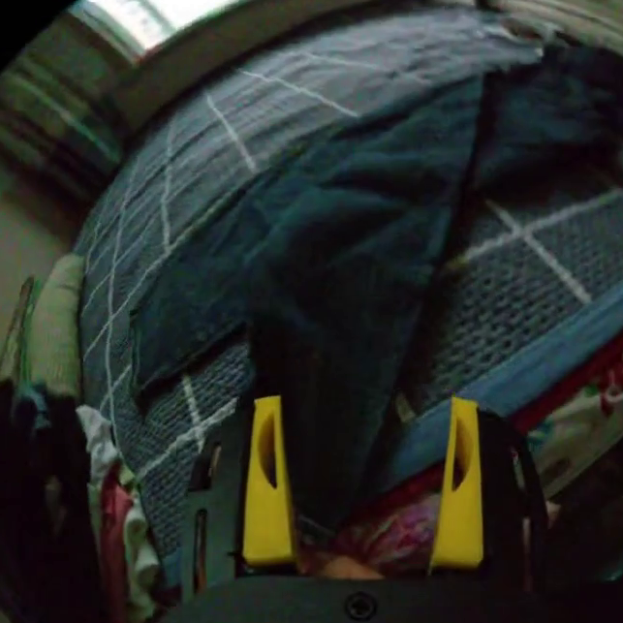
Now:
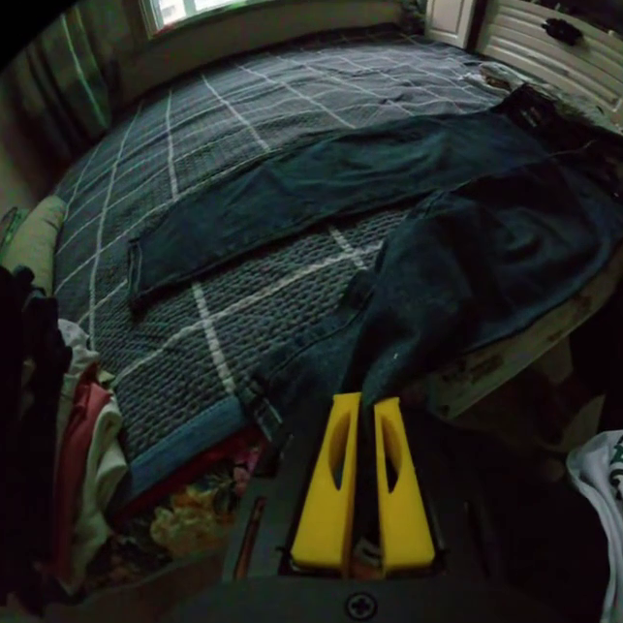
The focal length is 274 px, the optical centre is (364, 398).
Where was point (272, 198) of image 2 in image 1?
[255, 243]
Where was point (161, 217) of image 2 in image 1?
[154, 280]
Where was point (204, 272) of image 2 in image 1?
[190, 363]
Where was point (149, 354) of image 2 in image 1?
[157, 457]
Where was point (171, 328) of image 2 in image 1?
[170, 434]
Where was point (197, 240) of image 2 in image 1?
[183, 316]
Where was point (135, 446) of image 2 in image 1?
[162, 546]
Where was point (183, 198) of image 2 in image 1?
[173, 252]
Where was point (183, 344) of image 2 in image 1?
[180, 457]
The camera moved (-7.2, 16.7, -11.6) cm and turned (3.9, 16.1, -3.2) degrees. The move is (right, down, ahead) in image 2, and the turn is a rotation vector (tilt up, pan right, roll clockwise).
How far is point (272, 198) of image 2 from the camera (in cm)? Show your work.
Match in image 1: (255, 243)
Lens distortion: too large to triangulate
Depth by eye: about 43.9 cm
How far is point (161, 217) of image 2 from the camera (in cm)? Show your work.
Match in image 1: (154, 280)
Lens distortion: too large to triangulate
Depth by eye: about 43.7 cm
